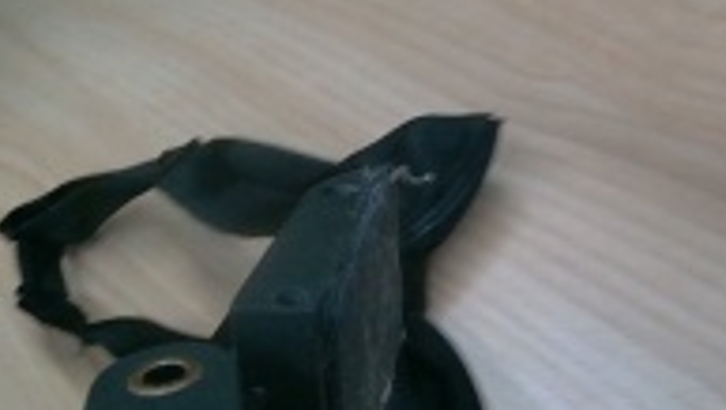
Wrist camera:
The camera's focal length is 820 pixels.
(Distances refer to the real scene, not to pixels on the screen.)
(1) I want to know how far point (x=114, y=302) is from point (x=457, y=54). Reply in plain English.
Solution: My estimate is 11.6cm.
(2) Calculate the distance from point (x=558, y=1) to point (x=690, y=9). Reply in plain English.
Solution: It's about 4.1cm.
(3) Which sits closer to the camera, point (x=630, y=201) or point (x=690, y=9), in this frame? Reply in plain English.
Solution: Pretty sure it's point (x=630, y=201).
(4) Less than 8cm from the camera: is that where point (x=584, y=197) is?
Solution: Nope.
